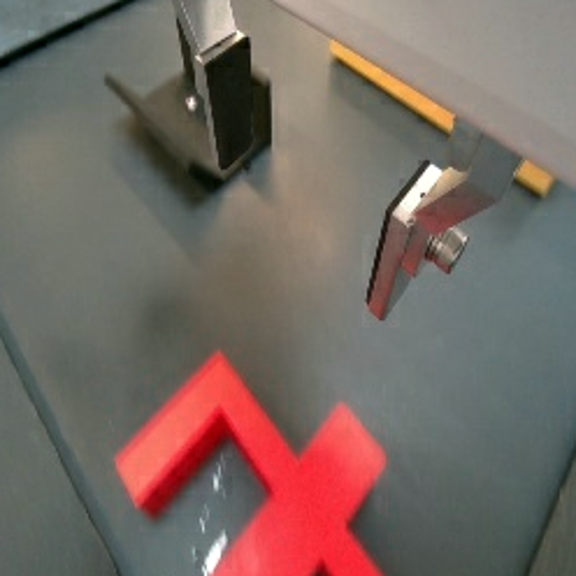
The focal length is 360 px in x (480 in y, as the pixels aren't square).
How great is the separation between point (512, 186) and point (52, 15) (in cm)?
48.3

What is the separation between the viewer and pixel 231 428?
197 millimetres

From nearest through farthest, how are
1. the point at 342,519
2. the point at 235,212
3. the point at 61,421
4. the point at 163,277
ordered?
1. the point at 342,519
2. the point at 61,421
3. the point at 163,277
4. the point at 235,212

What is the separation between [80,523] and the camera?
7.19 inches

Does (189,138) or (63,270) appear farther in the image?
(189,138)

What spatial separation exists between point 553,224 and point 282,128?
0.773 ft

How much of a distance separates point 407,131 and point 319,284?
0.527 feet

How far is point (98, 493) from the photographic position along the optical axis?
19.9cm

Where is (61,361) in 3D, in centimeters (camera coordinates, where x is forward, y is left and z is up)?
(23.3, 14.8, -3.6)

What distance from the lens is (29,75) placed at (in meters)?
0.370

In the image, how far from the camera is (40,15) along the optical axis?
1.257 ft

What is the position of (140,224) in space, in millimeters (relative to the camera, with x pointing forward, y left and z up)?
(285, 117, 38)

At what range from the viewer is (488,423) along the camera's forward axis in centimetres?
22.0

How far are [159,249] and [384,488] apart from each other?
19.9 centimetres

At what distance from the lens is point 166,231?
0.282m

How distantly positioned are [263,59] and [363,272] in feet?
0.754

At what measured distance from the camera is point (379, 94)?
1.198 ft

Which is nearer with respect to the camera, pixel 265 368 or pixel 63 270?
pixel 265 368

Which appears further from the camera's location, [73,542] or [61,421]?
[61,421]

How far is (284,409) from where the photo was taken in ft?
0.728

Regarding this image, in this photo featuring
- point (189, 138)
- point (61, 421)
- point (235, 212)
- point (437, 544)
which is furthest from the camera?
point (189, 138)

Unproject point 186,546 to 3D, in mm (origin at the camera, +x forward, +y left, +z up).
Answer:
(188, 53, -102)

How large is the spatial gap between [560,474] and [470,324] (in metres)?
0.081
